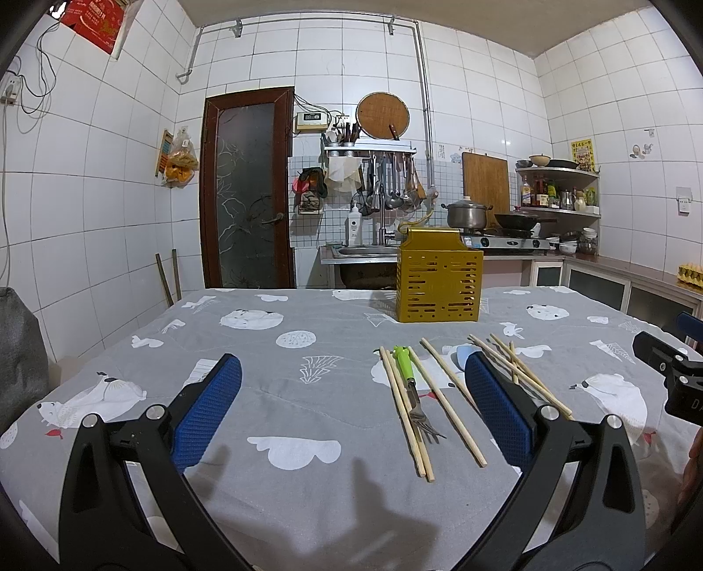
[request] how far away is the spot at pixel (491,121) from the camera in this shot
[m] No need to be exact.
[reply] 1.68
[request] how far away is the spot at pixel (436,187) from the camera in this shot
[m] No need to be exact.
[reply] 1.74
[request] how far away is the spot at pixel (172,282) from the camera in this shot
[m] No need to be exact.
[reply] 1.59
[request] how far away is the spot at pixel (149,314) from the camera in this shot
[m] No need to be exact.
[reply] 1.28
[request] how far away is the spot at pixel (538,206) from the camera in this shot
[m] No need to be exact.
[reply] 1.67
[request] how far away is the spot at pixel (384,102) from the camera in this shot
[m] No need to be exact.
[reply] 1.56
